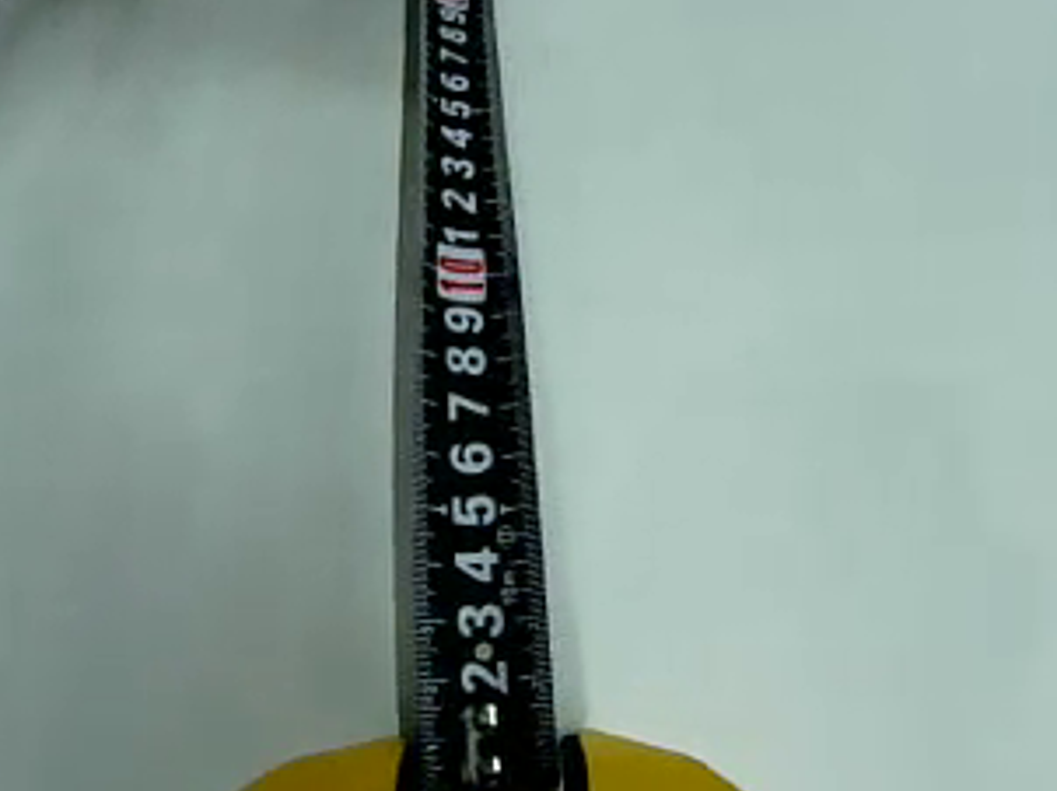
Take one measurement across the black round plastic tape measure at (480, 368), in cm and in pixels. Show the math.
Physical size ≈ 2.1 cm
Edge pixels: (408, 374), (523, 366)
Size in pixels = √((523 - 408)² + (374 - 366)²) = 115 px
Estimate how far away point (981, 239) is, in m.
0.166
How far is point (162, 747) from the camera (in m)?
0.122
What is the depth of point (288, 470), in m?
0.144
